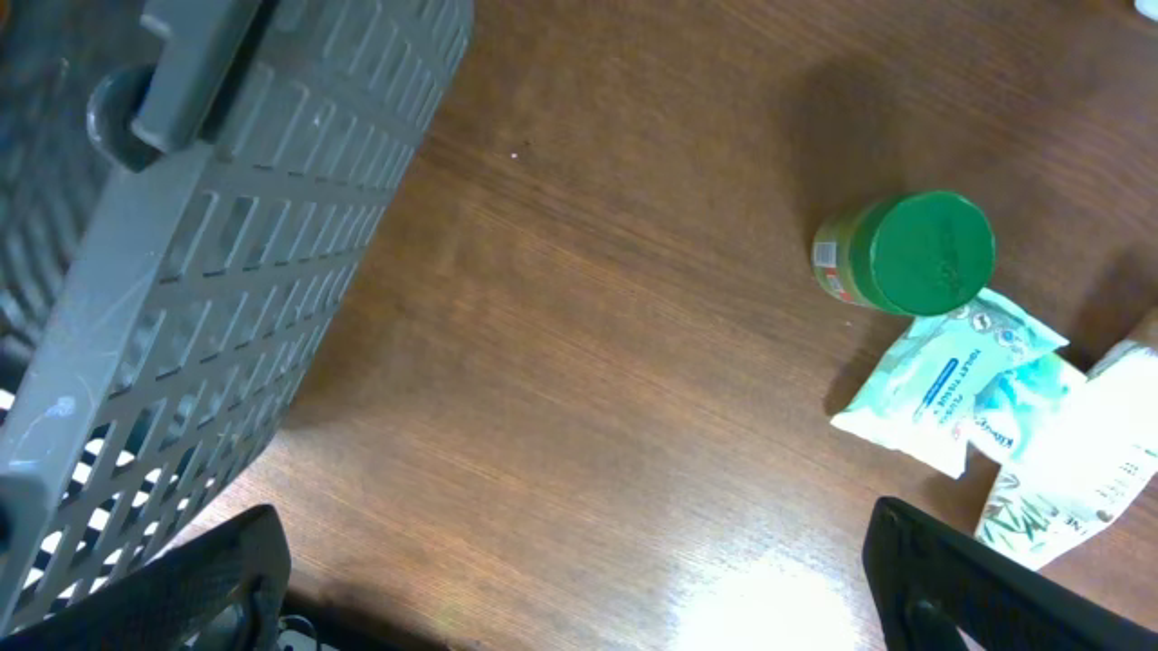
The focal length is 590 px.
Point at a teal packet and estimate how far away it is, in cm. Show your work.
Pixel: (959, 346)
Edge pixels: (894, 450), (1013, 302)
Span in the image = sqrt((1013 - 894)^2 + (450 - 302)^2) = 190 px
True span: about 11.6 cm
Distance from the camera = focal length * true span / span in the image = 590 * 11.6 / 190 = 36.0 cm
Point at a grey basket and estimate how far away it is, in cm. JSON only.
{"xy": [223, 246], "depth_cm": 17.5}
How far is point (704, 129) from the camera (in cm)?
37.5
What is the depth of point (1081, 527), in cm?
35.9
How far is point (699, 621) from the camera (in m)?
0.422
